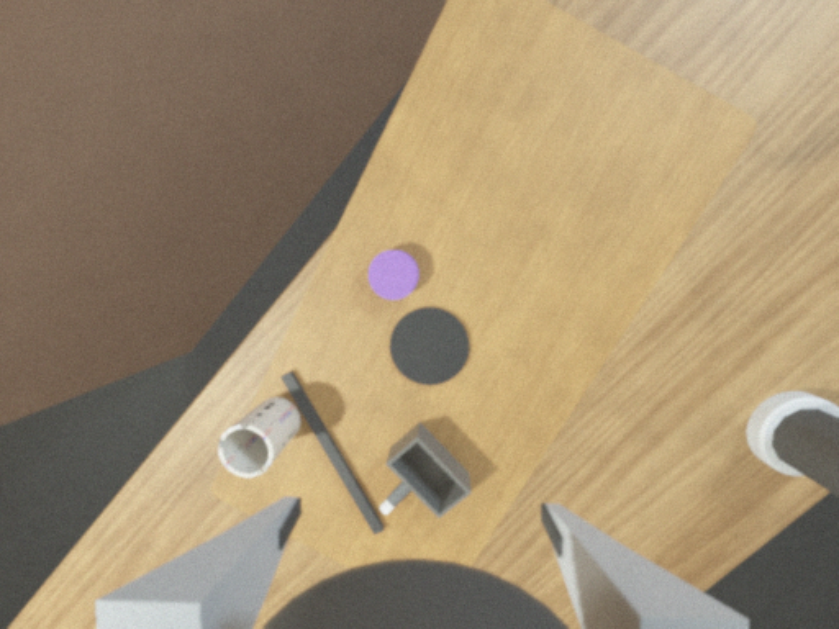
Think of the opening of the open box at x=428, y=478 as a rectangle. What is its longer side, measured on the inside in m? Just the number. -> 0.080
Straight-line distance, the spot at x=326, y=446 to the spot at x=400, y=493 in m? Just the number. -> 0.105
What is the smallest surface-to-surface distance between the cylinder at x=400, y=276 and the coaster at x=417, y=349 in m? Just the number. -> 0.019
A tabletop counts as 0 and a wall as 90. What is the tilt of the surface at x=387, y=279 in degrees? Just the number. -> 0
